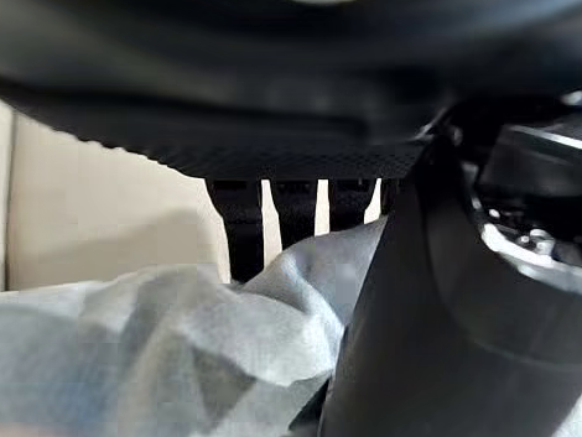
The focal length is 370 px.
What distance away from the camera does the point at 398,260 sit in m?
0.072

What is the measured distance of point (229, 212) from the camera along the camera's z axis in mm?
113

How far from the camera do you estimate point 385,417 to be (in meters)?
0.078

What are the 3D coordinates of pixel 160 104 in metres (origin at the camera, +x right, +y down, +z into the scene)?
(-0.021, -0.018, 0.064)

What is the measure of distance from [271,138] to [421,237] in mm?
33

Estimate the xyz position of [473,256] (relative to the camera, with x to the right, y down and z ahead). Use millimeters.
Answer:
(29, 6, 57)

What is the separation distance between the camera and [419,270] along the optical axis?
0.067 meters

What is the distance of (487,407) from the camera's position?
0.064m

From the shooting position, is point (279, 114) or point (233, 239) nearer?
point (279, 114)

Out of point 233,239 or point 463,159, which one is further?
point 233,239

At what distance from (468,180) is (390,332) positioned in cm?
3.4

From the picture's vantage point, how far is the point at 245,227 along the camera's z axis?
0.114m

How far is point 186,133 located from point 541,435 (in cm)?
8.7

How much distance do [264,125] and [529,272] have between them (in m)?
0.049

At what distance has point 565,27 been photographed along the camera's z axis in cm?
4.6

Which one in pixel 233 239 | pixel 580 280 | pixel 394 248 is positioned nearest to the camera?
pixel 580 280

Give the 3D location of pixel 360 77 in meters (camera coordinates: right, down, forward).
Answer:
(0.011, -0.021, 0.056)

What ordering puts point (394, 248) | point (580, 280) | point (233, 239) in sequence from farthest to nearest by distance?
point (233, 239) → point (394, 248) → point (580, 280)

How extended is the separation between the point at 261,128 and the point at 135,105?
2.0cm

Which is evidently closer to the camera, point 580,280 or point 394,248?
point 580,280

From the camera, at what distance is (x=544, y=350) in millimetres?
56

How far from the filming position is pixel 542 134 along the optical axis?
57mm
